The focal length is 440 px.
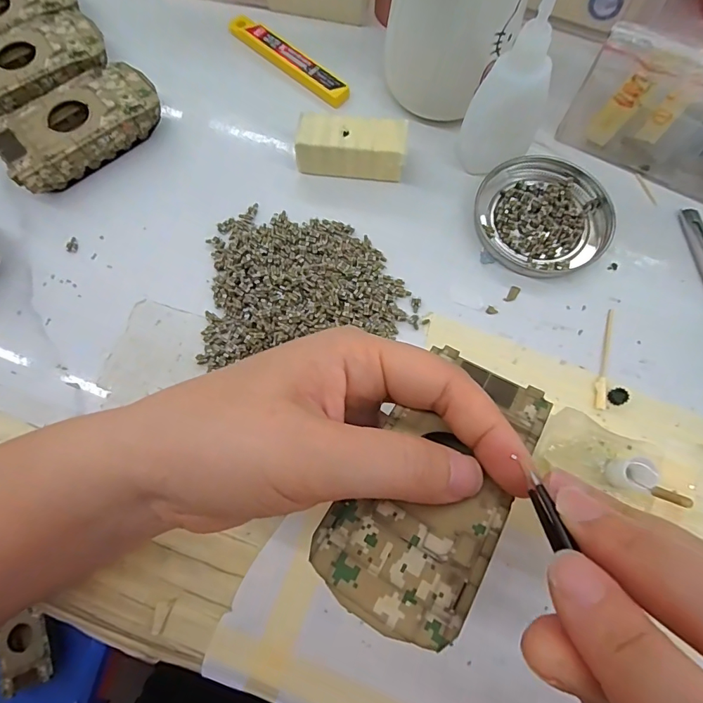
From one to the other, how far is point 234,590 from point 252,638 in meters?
0.02

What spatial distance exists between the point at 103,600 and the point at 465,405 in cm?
18.7

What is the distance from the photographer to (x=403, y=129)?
0.851 feet

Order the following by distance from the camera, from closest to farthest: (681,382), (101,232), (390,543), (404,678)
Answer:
(390,543), (404,678), (681,382), (101,232)

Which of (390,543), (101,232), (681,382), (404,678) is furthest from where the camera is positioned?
(101,232)

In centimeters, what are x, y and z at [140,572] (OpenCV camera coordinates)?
(-9.8, 10.3, 20.4)

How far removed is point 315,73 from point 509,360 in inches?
8.89

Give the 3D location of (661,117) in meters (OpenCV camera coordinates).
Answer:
(0.172, -0.130, 0.244)

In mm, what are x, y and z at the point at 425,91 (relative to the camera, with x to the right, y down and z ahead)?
(46, -160, 271)

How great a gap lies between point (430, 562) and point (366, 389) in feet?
0.19

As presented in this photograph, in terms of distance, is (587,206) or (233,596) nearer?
(233,596)

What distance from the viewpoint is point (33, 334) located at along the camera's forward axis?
247 millimetres

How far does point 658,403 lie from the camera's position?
234mm

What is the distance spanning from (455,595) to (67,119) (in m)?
0.33

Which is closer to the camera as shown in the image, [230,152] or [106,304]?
[106,304]

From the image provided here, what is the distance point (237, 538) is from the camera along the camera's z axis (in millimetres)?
211

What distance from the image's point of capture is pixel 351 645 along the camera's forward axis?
0.662 ft

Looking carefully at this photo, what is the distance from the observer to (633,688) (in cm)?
8.4

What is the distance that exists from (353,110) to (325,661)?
1.044ft

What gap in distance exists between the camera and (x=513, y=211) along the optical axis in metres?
0.27

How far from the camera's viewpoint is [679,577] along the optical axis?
0.10 meters

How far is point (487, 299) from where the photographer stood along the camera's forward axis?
25.3 centimetres

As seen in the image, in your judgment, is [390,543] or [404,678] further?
[404,678]
